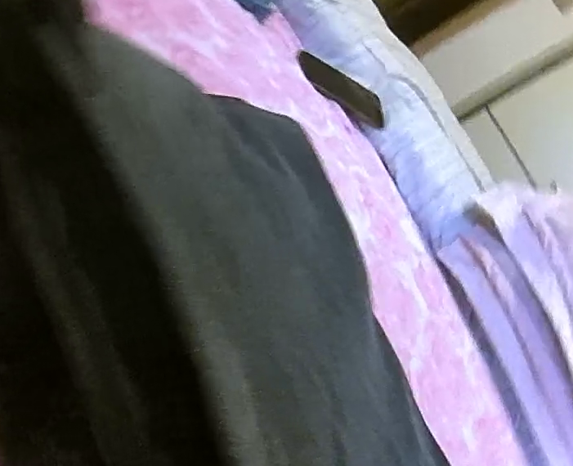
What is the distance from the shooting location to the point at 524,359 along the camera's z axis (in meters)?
0.825

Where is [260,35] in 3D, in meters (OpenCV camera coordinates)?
(-0.023, -0.240, 0.718)

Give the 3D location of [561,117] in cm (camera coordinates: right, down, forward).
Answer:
(122.3, -56.4, 251.8)

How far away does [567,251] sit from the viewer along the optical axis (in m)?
0.783

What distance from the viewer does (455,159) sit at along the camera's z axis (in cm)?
92.4

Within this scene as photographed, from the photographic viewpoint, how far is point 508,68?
2.636 m

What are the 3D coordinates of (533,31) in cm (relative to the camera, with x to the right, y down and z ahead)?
(114.6, -96.9, 257.7)

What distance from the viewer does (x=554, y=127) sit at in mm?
2525

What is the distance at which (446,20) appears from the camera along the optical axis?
9.454 feet

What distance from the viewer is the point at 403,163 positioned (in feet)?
3.026

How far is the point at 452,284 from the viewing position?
0.872 metres

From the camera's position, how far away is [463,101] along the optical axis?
272.1 cm
